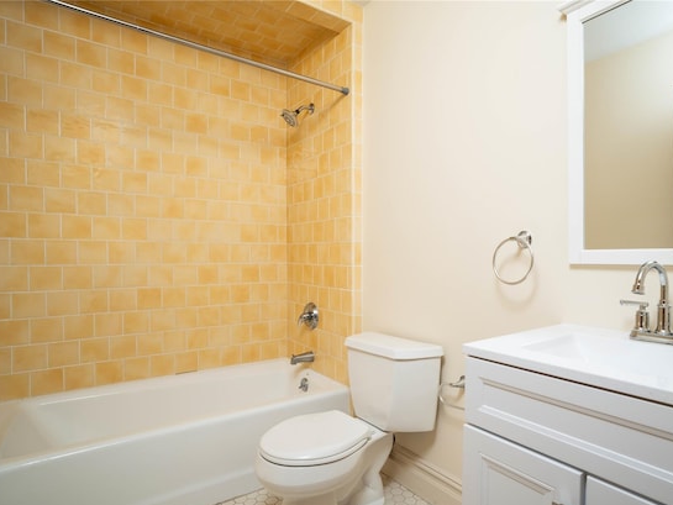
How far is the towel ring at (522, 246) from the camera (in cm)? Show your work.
Opposite edges: (520, 231), (520, 284)
Real size ≈ 19.3 cm
Size in pixels = 284 - 231 = 53 px
Focal length ≈ 410 px
Depth = focal length · real size / size in pixels = 410 · 19.3 / 53 = 149.3 cm
